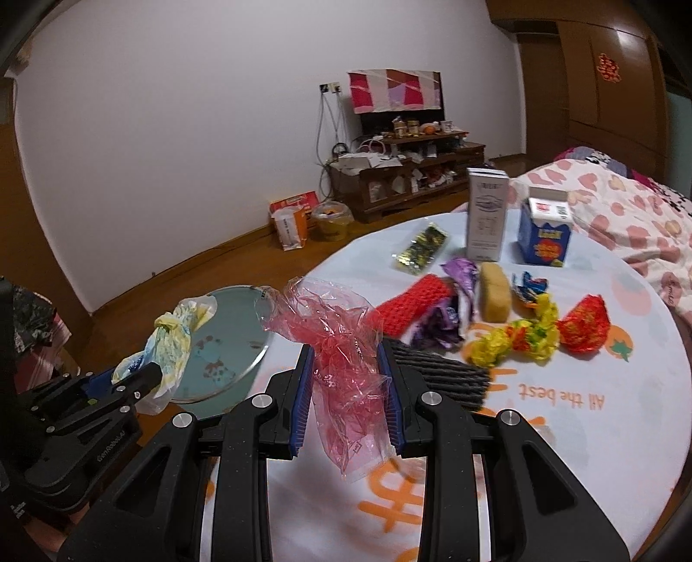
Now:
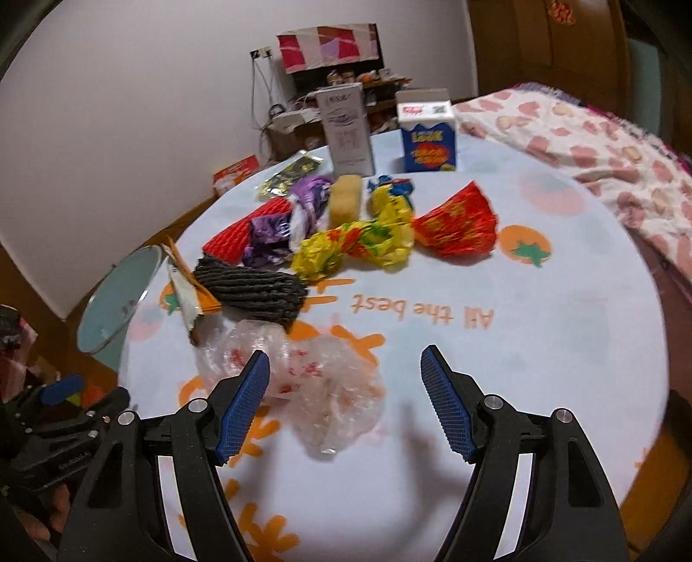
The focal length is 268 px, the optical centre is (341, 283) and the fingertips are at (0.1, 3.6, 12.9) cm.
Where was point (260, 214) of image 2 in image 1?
[427, 295]
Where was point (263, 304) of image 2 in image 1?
[466, 396]
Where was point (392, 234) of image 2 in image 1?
[547, 335]
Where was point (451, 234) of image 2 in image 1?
[582, 337]
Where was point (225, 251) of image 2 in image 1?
[394, 328]
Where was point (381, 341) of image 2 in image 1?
[543, 422]
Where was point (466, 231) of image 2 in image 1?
[590, 334]
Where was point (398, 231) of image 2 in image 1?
[551, 332]
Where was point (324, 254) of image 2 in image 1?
[501, 349]
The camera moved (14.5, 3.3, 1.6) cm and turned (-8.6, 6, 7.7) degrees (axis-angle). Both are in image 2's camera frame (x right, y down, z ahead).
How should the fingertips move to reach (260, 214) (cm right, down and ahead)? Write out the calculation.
In image 1: (427, 295)
Lens distortion: small
With the camera's turn undone = (427, 295) rotated by (8.6, -6, -7.7) degrees = (396, 245)
Shift in x = 396 - 260 = 136 px
Pixels from centre = 396 - 341 = 55 px
Depth = (focal length · move right - pixels from centre · move ahead) / shift = (268 · 14.5 - 55 · 1.6) / 136 = (3886 - 88) / 136 = 3798 / 136 = 27.9 cm
Right of the camera ≈ -9.0 cm
Down from the camera ≈ -7.6 cm
From the fingertips = (right, down, depth) - fingertips = (-9.0, -7.6, 27.9) - (0.1, 3.6, 12.9) = (-9.1, -11.2, 15.0) cm
Would the fingertips close on that exact spot? no
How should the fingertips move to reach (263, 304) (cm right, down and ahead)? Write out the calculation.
In image 1: (466, 396)
Lens distortion: too large to triangulate
Estimated depth ≈ 18.9 cm
Right of the camera ≈ -5.7 cm
Down from the camera ≈ 1.5 cm
From the fingertips = (right, down, depth) - fingertips = (-5.7, 1.5, 18.9) - (0.1, 3.6, 12.9) = (-5.8, -2.1, 6.0) cm
Would the fingertips close on that exact spot? no
